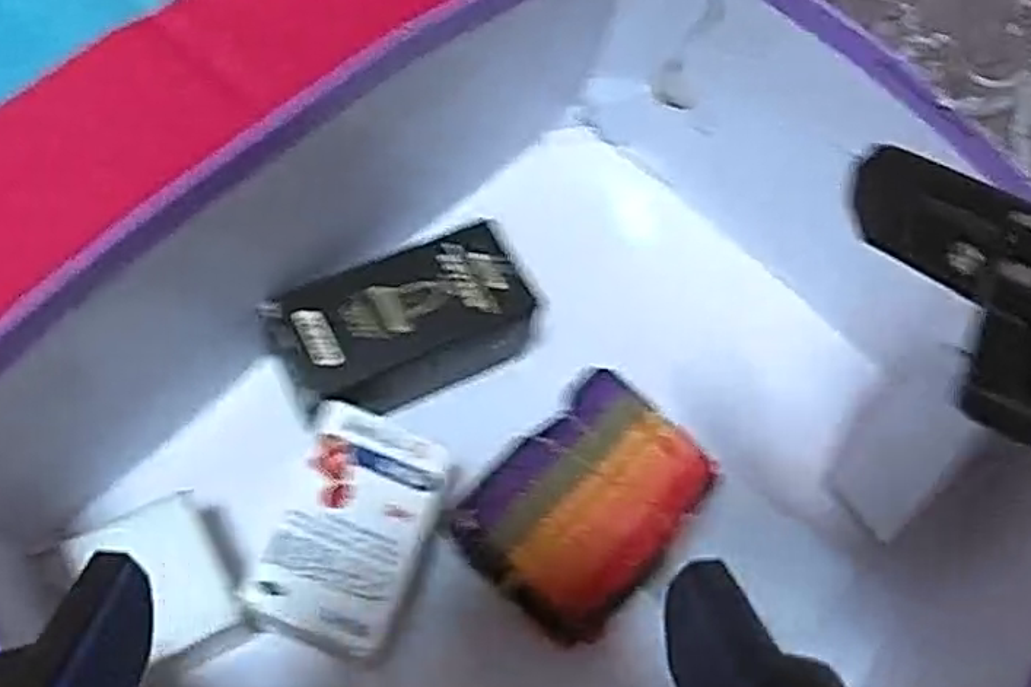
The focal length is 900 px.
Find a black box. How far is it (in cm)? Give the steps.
Location: (398, 312)
Edge pixels: (286, 370), (529, 282)
Size in pixels = √((529 − 286)² + (370 − 282)²) = 258 px
Physical size ≈ 8.5 cm
Distance from the camera = focal length × physical size ÷ size in pixels = 900 × 8.5 ÷ 258 = 29.7 cm
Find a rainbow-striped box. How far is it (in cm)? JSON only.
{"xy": [588, 508], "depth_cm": 26.8}
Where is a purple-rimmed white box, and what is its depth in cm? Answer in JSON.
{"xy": [269, 143], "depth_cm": 22.5}
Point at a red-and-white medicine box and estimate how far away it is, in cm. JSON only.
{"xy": [346, 537], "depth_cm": 24.8}
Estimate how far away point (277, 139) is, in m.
0.227
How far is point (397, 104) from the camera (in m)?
0.261
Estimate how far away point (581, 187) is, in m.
0.366
